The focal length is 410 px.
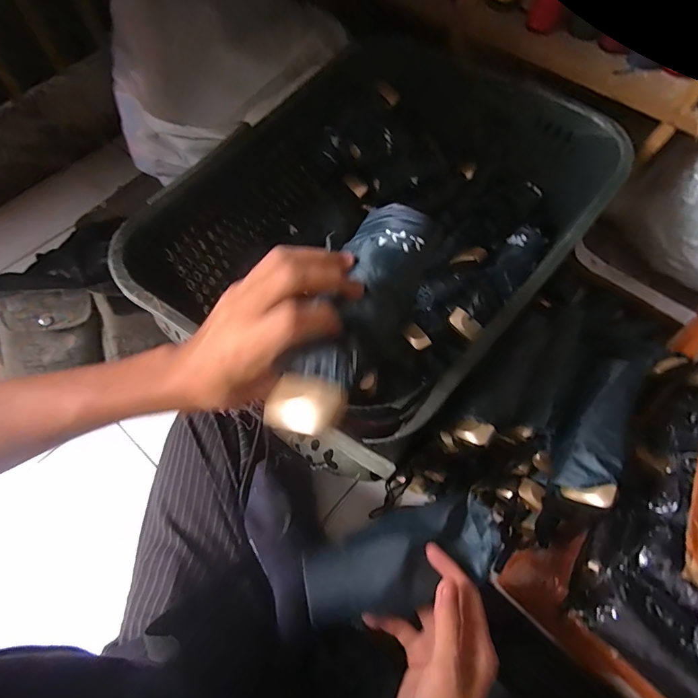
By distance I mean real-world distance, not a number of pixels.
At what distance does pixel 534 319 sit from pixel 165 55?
629 millimetres

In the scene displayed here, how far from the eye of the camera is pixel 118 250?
0.421 meters

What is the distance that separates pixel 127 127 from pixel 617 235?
34.04 inches

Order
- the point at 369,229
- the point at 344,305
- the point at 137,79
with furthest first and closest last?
the point at 137,79, the point at 369,229, the point at 344,305

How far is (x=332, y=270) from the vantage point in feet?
0.771

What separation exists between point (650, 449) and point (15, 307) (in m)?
0.871

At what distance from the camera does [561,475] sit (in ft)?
1.387

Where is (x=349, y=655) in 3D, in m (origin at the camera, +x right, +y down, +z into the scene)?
(0.001, 0.336, 0.442)

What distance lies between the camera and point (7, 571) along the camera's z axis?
0.625 m

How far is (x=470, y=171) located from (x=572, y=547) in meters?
0.504

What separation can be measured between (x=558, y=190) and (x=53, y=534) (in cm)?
94.9

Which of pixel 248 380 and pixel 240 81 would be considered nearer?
pixel 248 380

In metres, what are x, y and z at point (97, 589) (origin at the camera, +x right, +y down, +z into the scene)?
(-0.420, 0.402, 0.682)

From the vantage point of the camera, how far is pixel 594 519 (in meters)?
0.458

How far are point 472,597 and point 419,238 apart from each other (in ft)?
0.898

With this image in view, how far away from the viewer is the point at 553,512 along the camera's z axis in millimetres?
499

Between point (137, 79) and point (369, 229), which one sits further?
point (137, 79)

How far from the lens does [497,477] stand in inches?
20.95

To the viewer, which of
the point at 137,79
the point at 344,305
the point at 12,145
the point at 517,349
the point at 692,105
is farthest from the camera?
the point at 12,145

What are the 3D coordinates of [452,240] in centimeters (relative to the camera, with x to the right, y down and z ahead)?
(16.0, -16.6, 62.7)

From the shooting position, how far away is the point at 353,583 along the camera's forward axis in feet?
1.052

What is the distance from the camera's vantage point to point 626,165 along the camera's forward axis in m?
0.486

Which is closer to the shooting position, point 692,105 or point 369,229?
point 369,229
